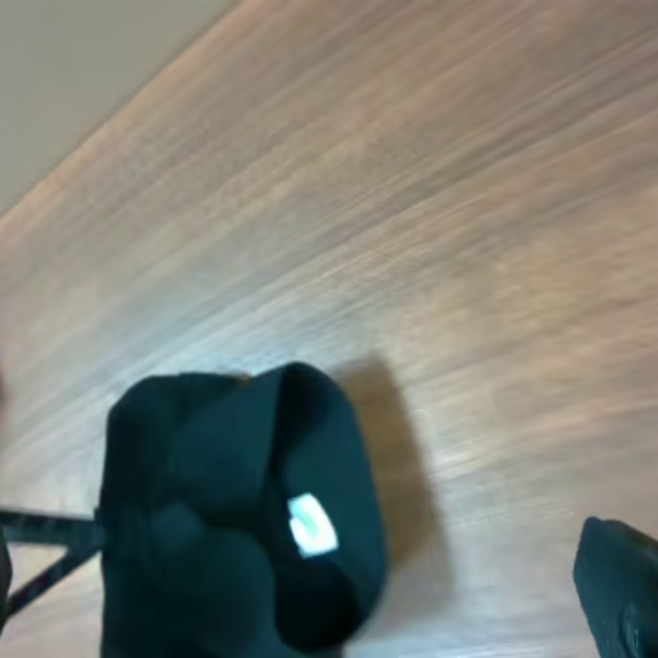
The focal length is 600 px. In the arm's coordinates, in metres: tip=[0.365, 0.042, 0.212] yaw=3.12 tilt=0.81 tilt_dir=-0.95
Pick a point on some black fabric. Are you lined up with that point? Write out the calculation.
Black fabric: at (227, 445)
Spot straight below the gripper: (559, 478)
Gap right in the image ≈ -0.186 m
Gap up in the image ≈ 0.014 m
Image right, in the arm's axes = (cos(yaw), sin(yaw)) = (cos(3.12), sin(3.12)) = (-1.000, 0.022)
Image up, in the arm's axes = (-sin(yaw), cos(yaw)) = (-0.022, -1.000)
Move = gap right * image right + gap up * image up = -0.186 * (-1.000, 0.022) + 0.014 * (-0.022, -1.000) = (0.186, -0.018) m
Target = tip + move = (0.365, 0.042) + (0.186, -0.018) = (0.551, 0.024) m
Length of the move = sqrt(0.186^2 + (-0.018)^2) = 0.187 m
Lined up (within 0.02 m)? 0.187 >= 0.02, so no
